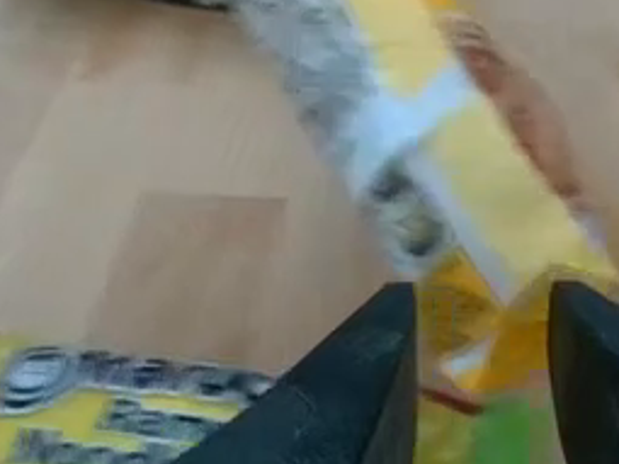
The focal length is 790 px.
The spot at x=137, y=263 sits 24.0 cm from the camera.
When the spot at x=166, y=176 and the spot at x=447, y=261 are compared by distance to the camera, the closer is the spot at x=447, y=261.
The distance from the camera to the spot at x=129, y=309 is 23.0 cm.
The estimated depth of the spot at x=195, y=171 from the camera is 25.9 cm.
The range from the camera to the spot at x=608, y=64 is 26.2 cm.
